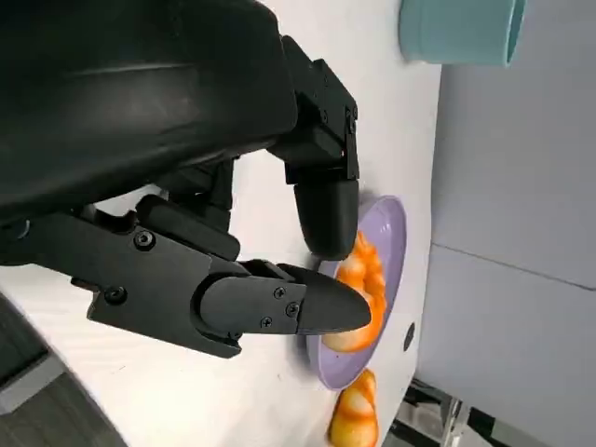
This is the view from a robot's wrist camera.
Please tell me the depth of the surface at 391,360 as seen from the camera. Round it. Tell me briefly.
That's 60cm.

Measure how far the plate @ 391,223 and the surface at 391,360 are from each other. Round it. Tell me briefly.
Somewhere around 31cm.

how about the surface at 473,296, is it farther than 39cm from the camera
yes

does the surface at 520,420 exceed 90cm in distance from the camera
no

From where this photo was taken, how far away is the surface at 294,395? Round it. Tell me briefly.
Around 33cm.

